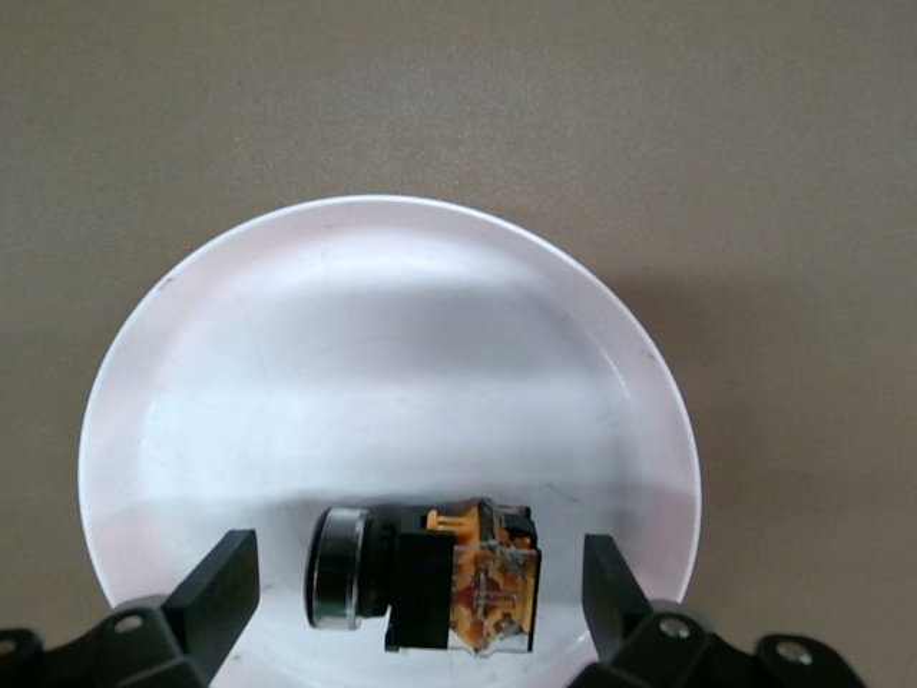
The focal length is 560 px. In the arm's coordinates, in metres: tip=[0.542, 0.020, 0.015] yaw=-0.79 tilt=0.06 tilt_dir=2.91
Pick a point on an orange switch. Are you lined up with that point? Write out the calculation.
Orange switch: at (430, 581)
Where the gripper would land: (425, 548)
Offset right in the picture ≈ 0.002 m
Offset up in the picture ≈ -0.005 m
Picture right, in the arm's axes = (cos(yaw), sin(yaw)) = (cos(-0.79), sin(-0.79)) = (0.704, -0.710)
Picture up, in the arm's axes = (-sin(yaw), cos(yaw)) = (0.710, 0.704)
Move = offset right × picture right + offset up × picture up = 0.002 × (0.704, -0.710) + (-0.005) × (0.710, 0.704) = (-0.002, -0.005) m
Target = tip + move = (0.542, 0.020) + (-0.002, -0.005) = (0.540, 0.015) m
Length of the move = √((-0.002)² + (-0.005)²) = 0.005 m
Lined up (within 0.02 m)? 0.005 < 0.02, so yes
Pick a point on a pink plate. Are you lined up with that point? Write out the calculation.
Pink plate: at (389, 360)
Where the gripper would land: (425, 548)
Offset right in the picture ≈ -0.012 m
Offset up in the picture ≈ 0.054 m
Picture right, in the arm's axes = (cos(yaw), sin(yaw)) = (cos(-0.79), sin(-0.79)) = (0.704, -0.710)
Picture up, in the arm's axes = (-sin(yaw), cos(yaw)) = (0.710, 0.704)
Move = offset right × picture right + offset up × picture up = -0.012 × (0.704, -0.710) + 0.054 × (0.710, 0.704) = (0.030, 0.047) m
Target = tip + move = (0.542, 0.020) + (0.030, 0.047) = (0.572, 0.067) m
Length of the move = √(0.030² + 0.047²) = 0.056 m
Lined up (within 0.02 m)? 0.056 ≥ 0.02, so no
